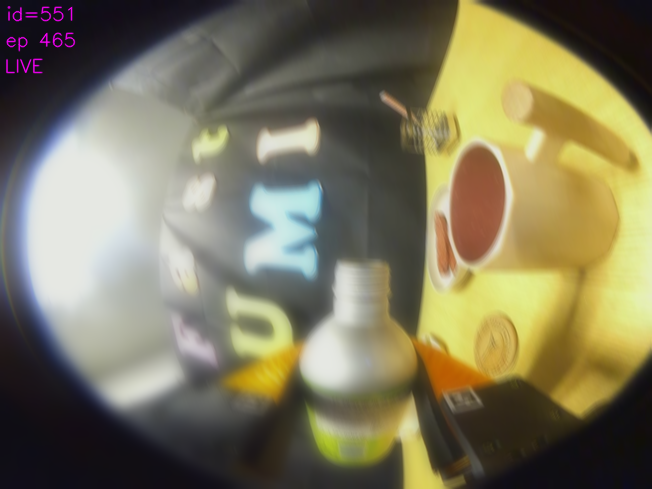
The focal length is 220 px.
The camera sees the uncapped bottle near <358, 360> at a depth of 86 millimetres.
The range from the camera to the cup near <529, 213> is 66 millimetres.
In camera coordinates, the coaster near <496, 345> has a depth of 170 millimetres.
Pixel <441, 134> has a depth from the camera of 340 millimetres.
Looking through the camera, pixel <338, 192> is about 710 millimetres away.
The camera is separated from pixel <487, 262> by 86 millimetres.
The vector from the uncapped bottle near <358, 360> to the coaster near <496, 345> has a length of 204 millimetres.
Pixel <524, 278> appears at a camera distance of 151 millimetres.
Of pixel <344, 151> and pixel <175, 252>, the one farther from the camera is pixel <175, 252>.
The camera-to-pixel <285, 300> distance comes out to 732 millimetres.
